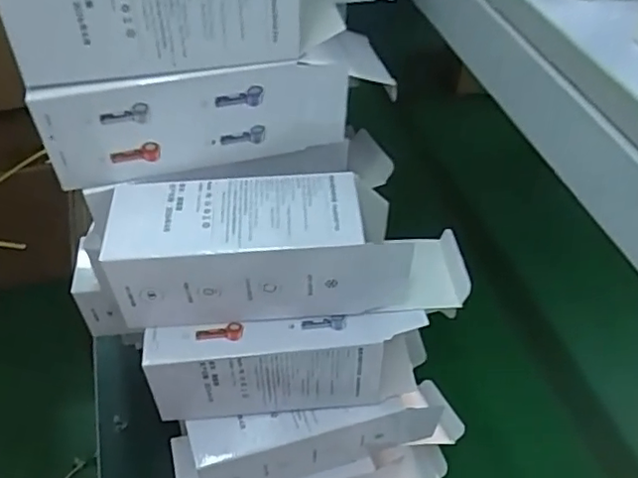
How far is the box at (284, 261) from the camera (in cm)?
41.3
